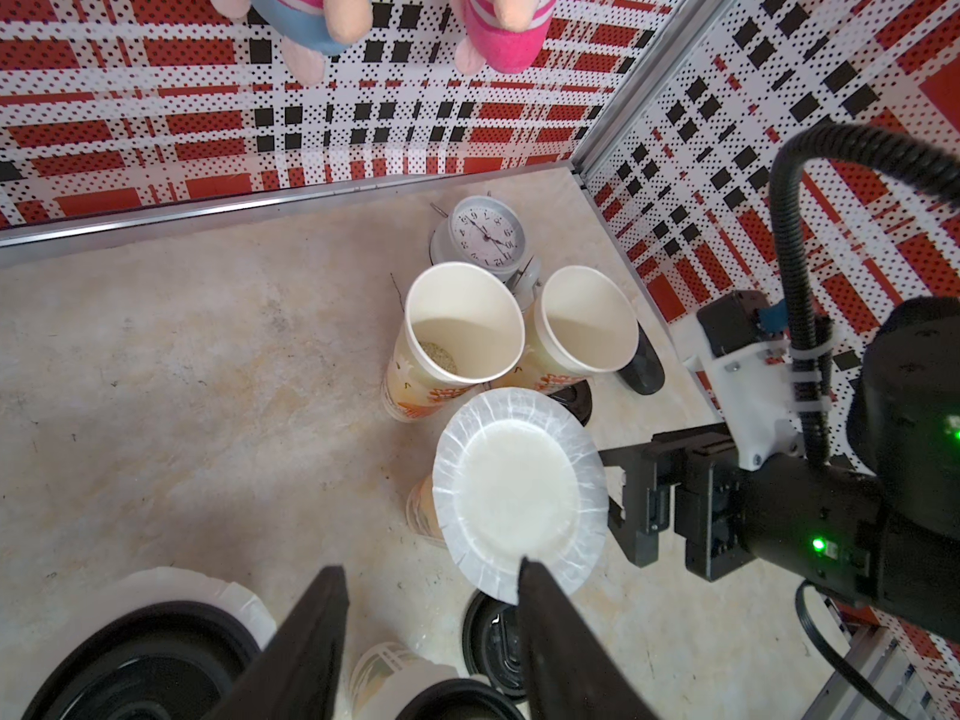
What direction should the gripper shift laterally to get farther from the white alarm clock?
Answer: left
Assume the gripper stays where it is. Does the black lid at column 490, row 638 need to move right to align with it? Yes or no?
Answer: no
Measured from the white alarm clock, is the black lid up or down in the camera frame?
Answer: down
